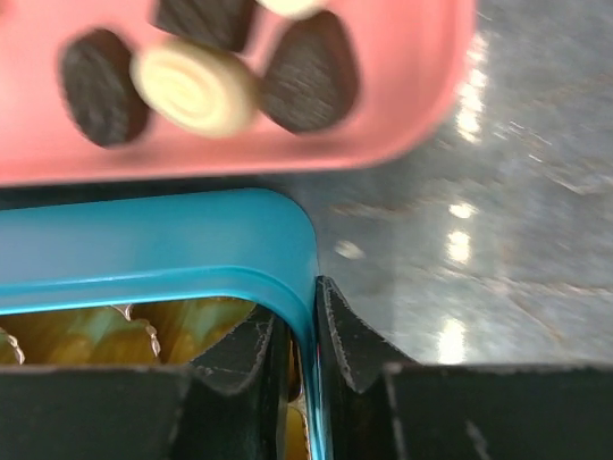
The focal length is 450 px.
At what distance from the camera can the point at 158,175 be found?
0.149m

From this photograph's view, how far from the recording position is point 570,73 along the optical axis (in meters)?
0.123

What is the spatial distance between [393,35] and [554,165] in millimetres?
64

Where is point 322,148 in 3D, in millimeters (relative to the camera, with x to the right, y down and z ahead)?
(5, -25, 137)

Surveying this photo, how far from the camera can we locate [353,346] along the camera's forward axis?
87 millimetres

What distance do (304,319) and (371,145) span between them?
5.6 cm

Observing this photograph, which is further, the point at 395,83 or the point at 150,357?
the point at 150,357

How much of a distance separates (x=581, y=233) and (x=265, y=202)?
0.105m

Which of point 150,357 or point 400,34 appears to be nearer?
point 400,34

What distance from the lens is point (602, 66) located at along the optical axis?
0.121 m

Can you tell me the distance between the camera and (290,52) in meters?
0.120

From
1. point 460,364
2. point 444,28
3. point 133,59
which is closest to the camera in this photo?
point 444,28

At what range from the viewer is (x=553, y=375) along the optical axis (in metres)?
0.033

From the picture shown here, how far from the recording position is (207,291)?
10.6 centimetres

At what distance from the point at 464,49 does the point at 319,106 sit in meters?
0.041

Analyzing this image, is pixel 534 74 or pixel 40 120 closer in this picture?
pixel 534 74

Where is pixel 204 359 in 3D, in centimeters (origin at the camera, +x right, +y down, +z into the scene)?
(-1.9, 2.4, 8.2)

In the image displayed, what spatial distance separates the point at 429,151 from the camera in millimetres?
140

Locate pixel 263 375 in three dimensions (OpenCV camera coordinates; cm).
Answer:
(-0.7, 2.5, 7.6)

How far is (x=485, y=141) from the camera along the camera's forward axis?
136mm

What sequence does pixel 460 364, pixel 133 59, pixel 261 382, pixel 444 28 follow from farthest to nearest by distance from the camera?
1. pixel 460 364
2. pixel 133 59
3. pixel 444 28
4. pixel 261 382

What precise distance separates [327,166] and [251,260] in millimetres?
39

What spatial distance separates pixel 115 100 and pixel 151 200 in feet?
0.115
